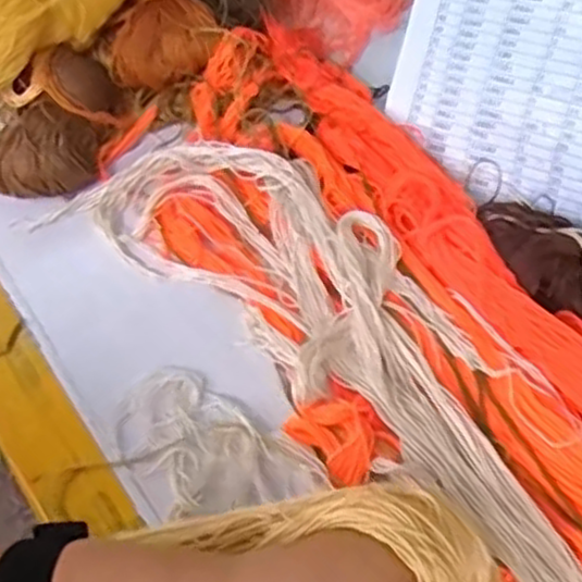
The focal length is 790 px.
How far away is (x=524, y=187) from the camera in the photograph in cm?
47.9

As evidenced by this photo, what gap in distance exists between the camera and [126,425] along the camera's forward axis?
0.42 m

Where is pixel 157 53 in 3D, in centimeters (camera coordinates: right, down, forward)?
(-8.4, -15.0, 49.8)

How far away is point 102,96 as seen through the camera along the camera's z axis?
0.52 metres

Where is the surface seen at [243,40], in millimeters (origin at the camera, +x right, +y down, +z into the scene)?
(-31, -160, 500)

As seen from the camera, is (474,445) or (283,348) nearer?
(474,445)

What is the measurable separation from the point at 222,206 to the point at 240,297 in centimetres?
6.1

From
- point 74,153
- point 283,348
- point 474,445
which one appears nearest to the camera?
point 474,445

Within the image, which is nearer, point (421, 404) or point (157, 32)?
point (421, 404)

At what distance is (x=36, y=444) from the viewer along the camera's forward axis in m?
0.41

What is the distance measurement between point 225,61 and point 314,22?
0.12 meters

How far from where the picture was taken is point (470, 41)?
486mm

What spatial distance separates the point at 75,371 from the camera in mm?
435

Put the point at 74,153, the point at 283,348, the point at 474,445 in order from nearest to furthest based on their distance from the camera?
the point at 474,445
the point at 283,348
the point at 74,153

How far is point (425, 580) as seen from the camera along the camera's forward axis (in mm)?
304

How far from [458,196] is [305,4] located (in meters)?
0.22

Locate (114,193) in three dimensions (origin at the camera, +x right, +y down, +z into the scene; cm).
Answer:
(-10.8, -6.0, 49.1)

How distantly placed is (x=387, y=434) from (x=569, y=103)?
0.709 feet

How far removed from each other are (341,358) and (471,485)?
9.3cm

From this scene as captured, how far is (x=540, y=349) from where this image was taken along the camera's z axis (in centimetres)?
41.7

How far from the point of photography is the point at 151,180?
0.49m

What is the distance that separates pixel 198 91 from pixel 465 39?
0.572 ft
